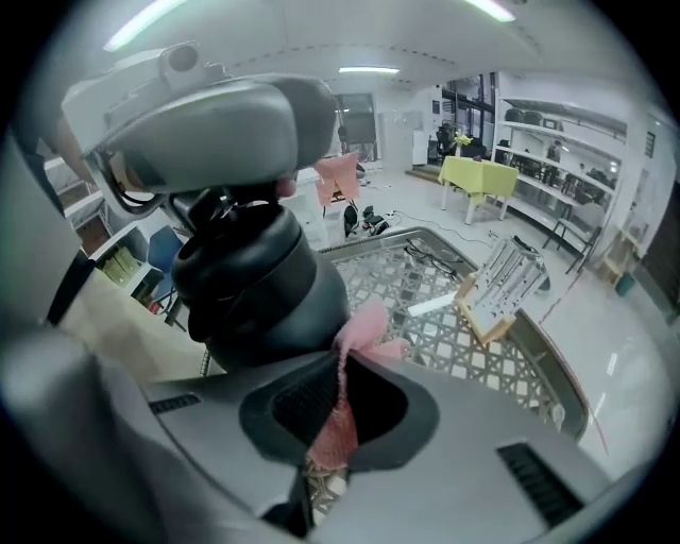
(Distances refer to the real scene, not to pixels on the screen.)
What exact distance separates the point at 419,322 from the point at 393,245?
22.8 centimetres

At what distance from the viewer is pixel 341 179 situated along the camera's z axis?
5.719 feet

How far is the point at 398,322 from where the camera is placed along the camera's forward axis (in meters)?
0.27

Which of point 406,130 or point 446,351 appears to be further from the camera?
point 406,130

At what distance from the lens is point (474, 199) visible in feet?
4.63

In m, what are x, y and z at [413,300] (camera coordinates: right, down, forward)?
(0.135, 0.052, 0.293)

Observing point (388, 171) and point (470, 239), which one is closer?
point (470, 239)

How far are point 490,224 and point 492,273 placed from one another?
2280 millimetres

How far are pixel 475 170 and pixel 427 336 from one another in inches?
78.73

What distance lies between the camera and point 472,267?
0.31 meters

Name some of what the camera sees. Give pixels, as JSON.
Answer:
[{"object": "dark kettle", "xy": [255, 286]}, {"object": "pink cloth", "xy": [366, 325]}]

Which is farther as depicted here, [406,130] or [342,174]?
[406,130]

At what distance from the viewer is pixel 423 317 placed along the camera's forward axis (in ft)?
0.86

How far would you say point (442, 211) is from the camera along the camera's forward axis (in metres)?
1.98

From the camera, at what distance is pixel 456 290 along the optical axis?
0.29 meters

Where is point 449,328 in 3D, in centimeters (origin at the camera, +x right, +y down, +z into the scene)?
(18.1, 9.4, 23.6)

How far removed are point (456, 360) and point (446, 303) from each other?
11.0cm

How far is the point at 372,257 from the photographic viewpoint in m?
0.40
